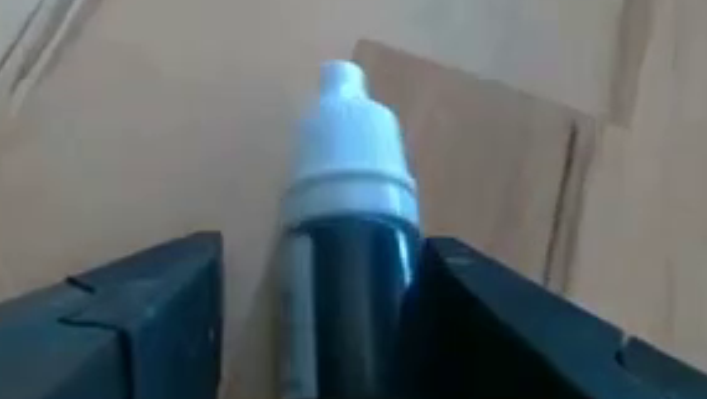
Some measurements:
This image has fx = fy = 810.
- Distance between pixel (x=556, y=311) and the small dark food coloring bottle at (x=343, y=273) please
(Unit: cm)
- about 2.7 centimetres
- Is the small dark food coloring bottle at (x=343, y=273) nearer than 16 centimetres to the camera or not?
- yes
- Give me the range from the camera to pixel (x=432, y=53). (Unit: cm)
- about 12.7 centimetres
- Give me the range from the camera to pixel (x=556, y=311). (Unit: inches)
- about 3.3 inches
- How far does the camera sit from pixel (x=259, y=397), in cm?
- about 10.5 centimetres
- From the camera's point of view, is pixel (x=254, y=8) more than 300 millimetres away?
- no
